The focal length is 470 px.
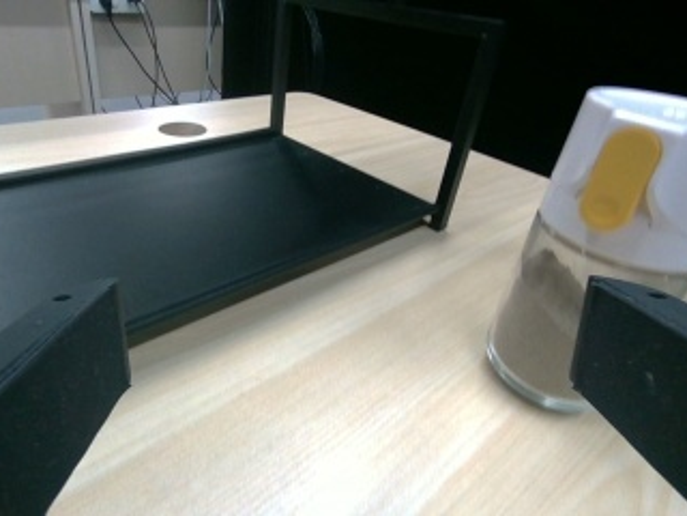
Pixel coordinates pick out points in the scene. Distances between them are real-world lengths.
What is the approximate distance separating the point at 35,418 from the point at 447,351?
202 millimetres

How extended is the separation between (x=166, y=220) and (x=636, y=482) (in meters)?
0.272

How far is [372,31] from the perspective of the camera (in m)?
1.272

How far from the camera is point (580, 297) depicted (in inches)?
7.26

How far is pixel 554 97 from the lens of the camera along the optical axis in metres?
0.931

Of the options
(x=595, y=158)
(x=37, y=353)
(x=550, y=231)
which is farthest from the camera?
(x=550, y=231)

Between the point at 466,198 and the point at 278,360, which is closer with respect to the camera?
the point at 278,360

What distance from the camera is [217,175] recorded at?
0.358 metres

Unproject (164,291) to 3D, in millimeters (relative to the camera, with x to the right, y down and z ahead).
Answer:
(-91, 17, 231)

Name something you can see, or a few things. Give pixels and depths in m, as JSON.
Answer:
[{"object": "black two-tier metal rack", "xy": [179, 216], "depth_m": 0.298}, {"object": "shaker", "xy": [608, 237], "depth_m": 0.164}]

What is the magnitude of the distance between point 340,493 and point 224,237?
167 millimetres

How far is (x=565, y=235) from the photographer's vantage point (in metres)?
0.178

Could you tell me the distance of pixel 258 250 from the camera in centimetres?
27.5

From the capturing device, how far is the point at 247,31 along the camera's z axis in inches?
51.57

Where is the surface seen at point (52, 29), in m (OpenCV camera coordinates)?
(-0.843, -0.663, 1.286)

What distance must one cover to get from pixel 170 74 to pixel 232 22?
0.373 meters

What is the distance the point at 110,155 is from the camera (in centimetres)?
35.5

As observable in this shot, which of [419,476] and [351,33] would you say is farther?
[351,33]
